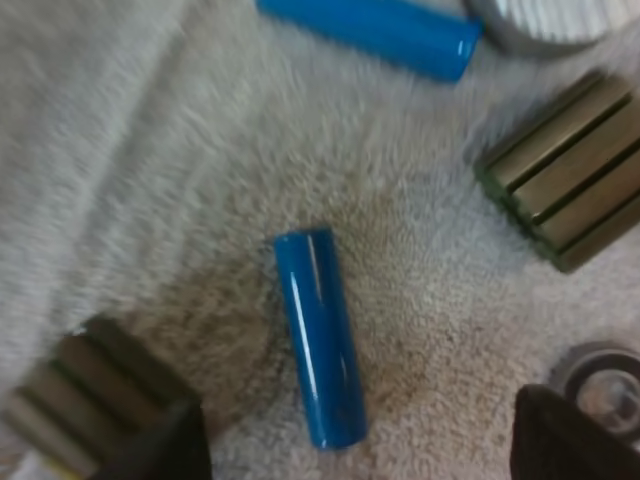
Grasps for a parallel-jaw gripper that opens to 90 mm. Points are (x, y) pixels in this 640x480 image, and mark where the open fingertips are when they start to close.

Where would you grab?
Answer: [[256, 346], [390, 321]]

